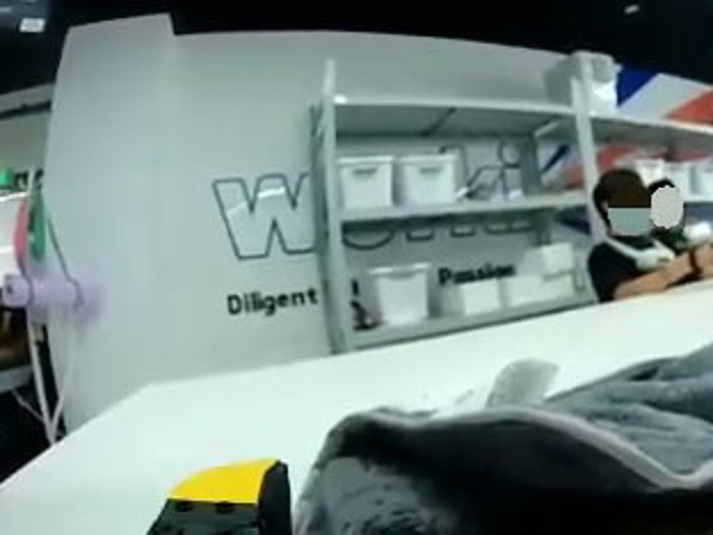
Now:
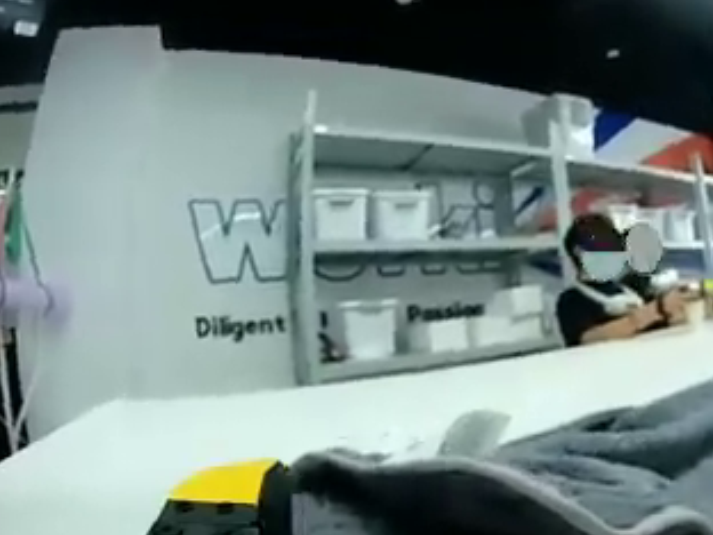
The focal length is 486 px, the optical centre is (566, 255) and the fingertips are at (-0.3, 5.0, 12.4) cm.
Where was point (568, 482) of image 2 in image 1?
[623, 428]
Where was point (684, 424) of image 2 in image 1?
out of view
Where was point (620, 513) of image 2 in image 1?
[678, 458]
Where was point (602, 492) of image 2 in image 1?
[657, 438]
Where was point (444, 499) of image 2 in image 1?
[496, 452]
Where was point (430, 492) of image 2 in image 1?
[481, 446]
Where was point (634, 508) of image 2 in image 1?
[690, 453]
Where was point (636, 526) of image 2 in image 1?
[696, 471]
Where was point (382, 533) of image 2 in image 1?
[431, 493]
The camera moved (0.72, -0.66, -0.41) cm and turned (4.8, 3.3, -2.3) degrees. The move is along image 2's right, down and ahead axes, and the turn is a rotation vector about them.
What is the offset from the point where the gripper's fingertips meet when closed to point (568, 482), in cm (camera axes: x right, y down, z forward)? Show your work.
Match in image 1: (623, 428)
Lens distortion: too large to triangulate
Depth by eye ≈ 15.0 cm
Right of the camera ≈ 0.1 cm
Down from the camera ≈ 7.6 cm
Offset = (right, down, depth) - fingertips = (0.1, 7.6, 15.0) - (-0.3, 5.0, 12.4) = (0.4, 2.6, 2.6) cm
Is that point where the fingertips would close? no
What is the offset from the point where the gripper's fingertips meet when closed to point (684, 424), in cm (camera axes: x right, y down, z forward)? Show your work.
Match in image 1: out of view, so can't triangulate
Depth by eye ≈ 32.7 cm
Right of the camera ≈ 8.5 cm
Down from the camera ≈ 12.1 cm
Offset = (right, down, depth) - fingertips = (8.5, 12.1, 32.7) - (-0.3, 5.0, 12.4) = (8.8, 7.1, 20.3) cm
Is that point where the fingertips would close? no
